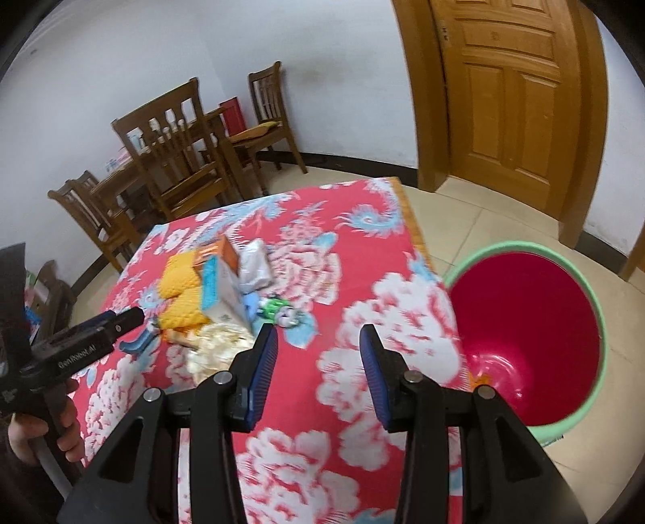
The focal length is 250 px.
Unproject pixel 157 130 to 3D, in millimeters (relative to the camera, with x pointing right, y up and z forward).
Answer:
(-707, 590, 779)

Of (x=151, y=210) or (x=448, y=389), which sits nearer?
(x=448, y=389)

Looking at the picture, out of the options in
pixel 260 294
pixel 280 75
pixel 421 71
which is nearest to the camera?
pixel 260 294

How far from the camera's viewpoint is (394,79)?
961 mm

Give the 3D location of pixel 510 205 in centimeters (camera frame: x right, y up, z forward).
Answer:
(106.6, 34.4, 105.4)

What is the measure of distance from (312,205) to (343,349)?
252mm

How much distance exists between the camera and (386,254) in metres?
0.273

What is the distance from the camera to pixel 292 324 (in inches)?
9.07

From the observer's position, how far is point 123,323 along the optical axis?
16.0 centimetres

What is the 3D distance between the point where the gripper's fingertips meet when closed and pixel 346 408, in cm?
8.4

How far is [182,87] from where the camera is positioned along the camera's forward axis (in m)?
0.704

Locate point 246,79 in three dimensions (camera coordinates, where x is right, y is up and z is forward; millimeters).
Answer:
(-640, 1640, 1634)

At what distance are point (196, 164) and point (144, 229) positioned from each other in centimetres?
54.6

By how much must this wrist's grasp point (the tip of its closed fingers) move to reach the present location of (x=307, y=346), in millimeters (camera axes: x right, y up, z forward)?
(-13, -35, 87)

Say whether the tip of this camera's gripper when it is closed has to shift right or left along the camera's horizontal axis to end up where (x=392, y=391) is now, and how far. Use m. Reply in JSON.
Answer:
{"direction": "right", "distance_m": 0.023}

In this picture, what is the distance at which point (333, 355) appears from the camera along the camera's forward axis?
0.204 meters

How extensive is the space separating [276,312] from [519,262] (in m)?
0.315

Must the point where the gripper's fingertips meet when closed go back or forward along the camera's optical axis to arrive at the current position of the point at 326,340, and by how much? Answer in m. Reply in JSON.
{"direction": "forward", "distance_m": 0.087}

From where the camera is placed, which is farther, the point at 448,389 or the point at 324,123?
the point at 324,123

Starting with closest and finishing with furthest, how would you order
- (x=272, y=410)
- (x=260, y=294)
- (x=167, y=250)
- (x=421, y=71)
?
(x=272, y=410) < (x=260, y=294) < (x=167, y=250) < (x=421, y=71)

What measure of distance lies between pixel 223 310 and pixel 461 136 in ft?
4.998

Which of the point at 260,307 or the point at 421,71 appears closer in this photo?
the point at 260,307

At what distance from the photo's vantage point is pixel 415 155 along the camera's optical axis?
122.2 centimetres

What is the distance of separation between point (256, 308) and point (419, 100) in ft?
4.084

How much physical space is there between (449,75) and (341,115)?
74.2cm

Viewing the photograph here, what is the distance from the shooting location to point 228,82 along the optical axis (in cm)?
180.6

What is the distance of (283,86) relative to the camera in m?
1.471
